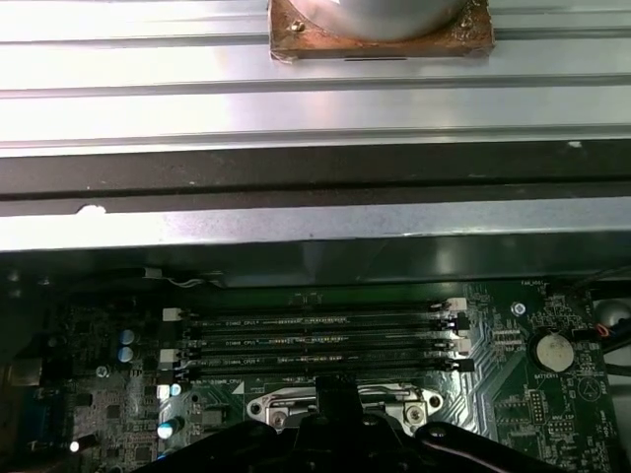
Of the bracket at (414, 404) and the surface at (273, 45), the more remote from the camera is the surface at (273, 45).
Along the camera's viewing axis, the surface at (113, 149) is 0.26 meters out.
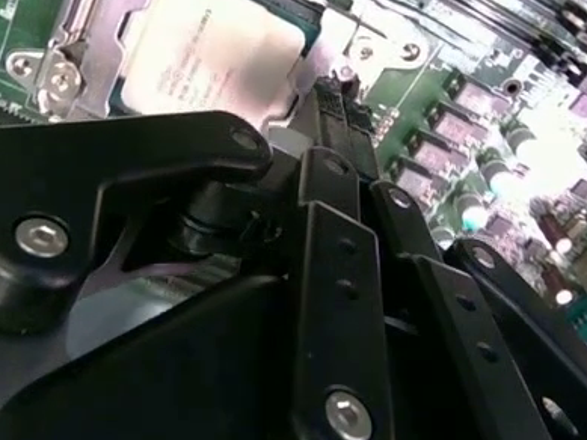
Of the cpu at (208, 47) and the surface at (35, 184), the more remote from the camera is the cpu at (208, 47).
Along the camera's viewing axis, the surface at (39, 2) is 0.16 meters out.
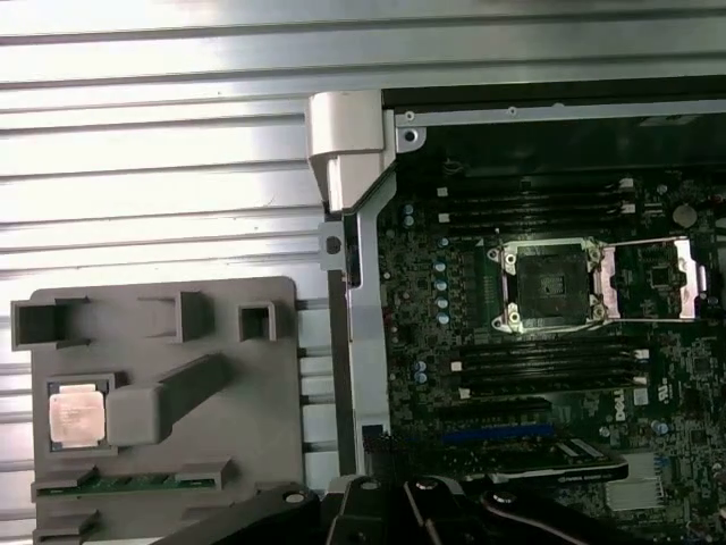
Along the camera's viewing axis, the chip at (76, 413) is 0.35 meters out.
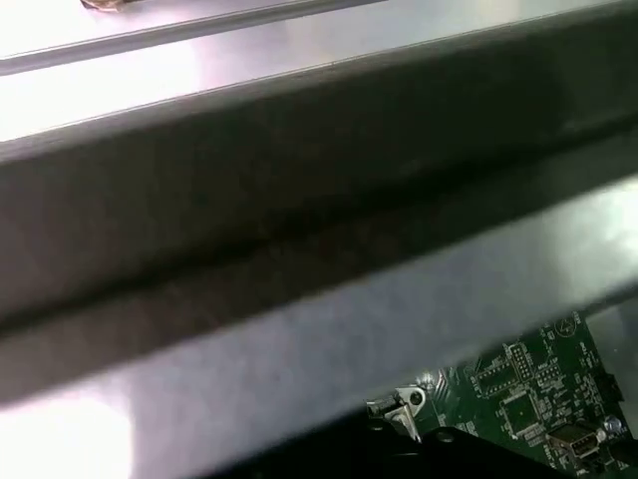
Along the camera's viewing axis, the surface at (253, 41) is 0.21 meters out.
